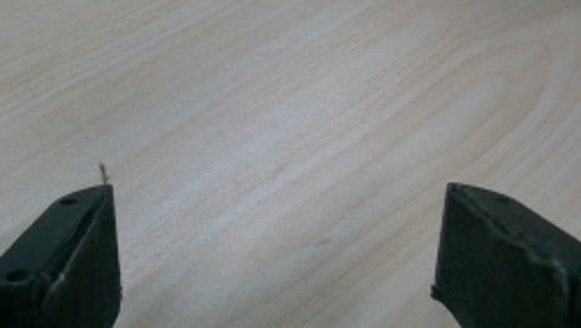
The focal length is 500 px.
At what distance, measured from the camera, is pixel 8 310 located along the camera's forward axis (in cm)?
6.1

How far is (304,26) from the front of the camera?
16.7 centimetres

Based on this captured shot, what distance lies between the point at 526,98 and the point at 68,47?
0.474 ft

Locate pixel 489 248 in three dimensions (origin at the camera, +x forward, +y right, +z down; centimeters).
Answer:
(7.8, 2.9, 1.3)

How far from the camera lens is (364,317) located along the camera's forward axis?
124mm

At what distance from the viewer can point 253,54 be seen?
0.16m

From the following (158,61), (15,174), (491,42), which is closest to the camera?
(15,174)

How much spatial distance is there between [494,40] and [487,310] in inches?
4.89

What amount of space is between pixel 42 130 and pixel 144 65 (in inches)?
1.40

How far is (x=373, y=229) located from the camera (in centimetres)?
13.7

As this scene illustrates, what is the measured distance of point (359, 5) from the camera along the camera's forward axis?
17.6 centimetres

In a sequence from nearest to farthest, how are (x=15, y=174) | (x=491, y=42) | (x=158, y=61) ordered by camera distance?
(x=15, y=174)
(x=158, y=61)
(x=491, y=42)

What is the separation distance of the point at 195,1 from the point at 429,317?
4.69 inches

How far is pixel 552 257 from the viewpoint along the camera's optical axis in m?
0.07

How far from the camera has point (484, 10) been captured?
0.18 m

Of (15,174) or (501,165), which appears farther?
(501,165)

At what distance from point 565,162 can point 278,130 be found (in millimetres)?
87

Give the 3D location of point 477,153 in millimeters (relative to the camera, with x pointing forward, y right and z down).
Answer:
(155, 55, -3)

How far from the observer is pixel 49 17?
15.2 cm

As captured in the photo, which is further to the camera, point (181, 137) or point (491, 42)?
point (491, 42)

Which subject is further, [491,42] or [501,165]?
[491,42]

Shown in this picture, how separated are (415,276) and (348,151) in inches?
1.54

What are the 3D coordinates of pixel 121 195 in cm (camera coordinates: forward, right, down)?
(12.8, -4.4, 0.8)
